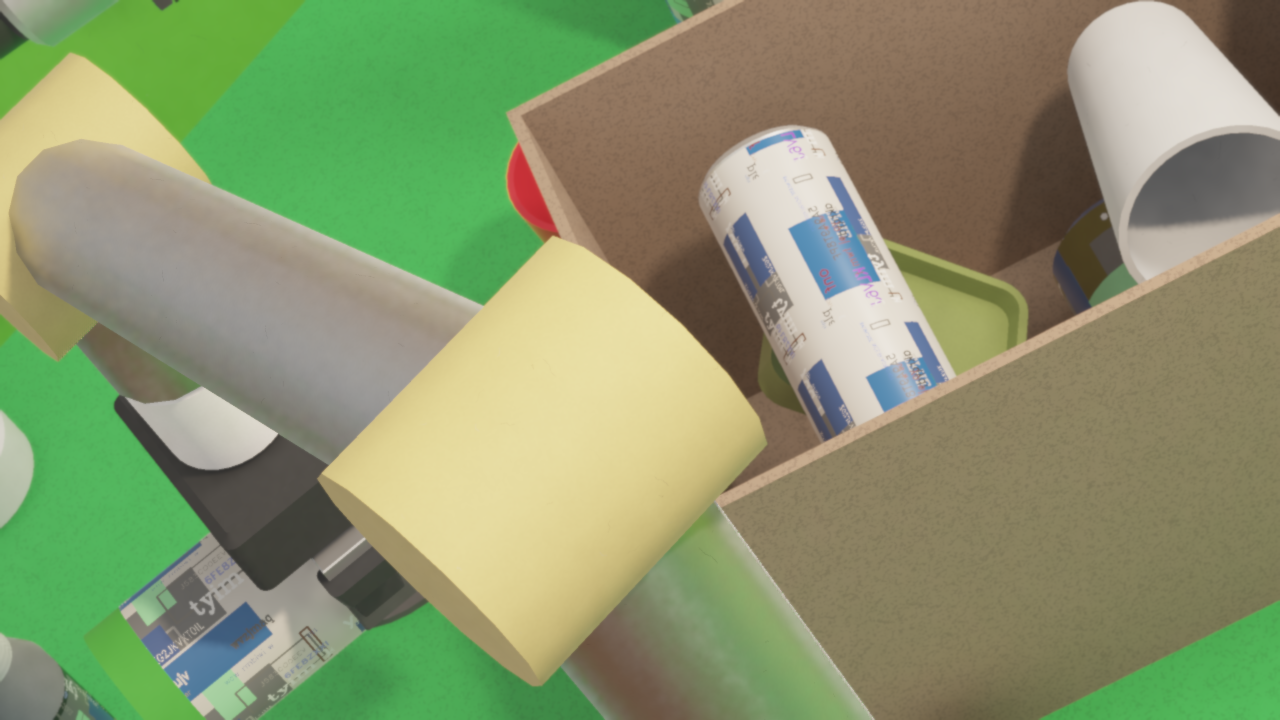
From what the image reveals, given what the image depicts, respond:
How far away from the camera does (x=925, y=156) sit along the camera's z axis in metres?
1.198

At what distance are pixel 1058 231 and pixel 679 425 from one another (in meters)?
0.717

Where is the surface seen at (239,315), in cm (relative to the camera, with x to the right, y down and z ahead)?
(-8.9, -1.0, 67.6)

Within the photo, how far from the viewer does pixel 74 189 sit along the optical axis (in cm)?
79.5

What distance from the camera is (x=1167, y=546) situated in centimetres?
109.3

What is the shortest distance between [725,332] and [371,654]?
0.202m

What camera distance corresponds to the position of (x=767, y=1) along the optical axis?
1.105m

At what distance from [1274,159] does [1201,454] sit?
11.3cm

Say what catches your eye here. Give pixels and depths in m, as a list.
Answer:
- cup (1158, 111): 1.053 m

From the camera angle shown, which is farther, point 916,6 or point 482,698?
point 482,698

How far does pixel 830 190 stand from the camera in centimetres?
108.4

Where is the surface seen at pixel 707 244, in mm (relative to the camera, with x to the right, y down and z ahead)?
(27, -45, 1194)

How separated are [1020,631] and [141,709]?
324 mm

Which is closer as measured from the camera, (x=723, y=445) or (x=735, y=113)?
(x=723, y=445)

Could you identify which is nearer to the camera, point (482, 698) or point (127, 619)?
point (127, 619)

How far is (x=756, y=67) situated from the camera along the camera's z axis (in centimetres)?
112.9

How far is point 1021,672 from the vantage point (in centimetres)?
112.4

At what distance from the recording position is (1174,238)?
109.7 centimetres
